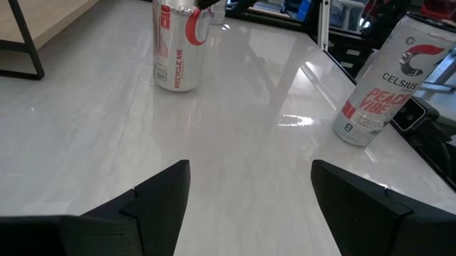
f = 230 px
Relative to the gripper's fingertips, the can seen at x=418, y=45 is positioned 17.2 centimetres right, 5.8 centimetres up and 14.1 centimetres forward.
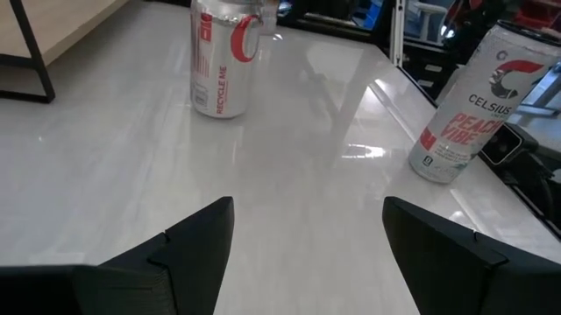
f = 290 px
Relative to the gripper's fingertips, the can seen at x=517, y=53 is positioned 17.3 centimetres right, 5.9 centimetres up and 13.9 centimetres forward.
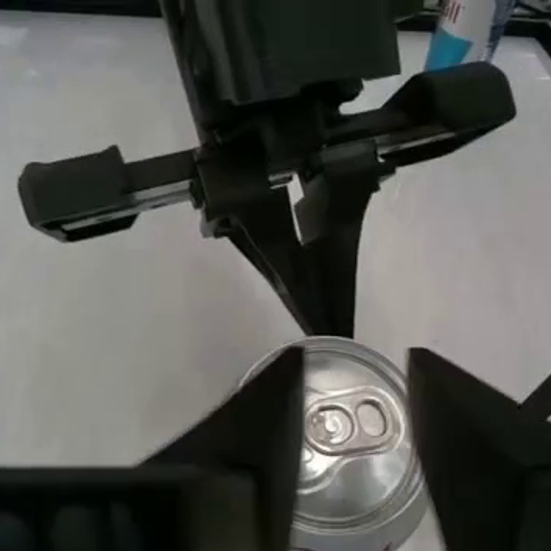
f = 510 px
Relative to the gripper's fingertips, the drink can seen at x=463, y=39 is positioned 10.6 centimetres right, 9.6 centimetres up and 33.5 centimetres forward.
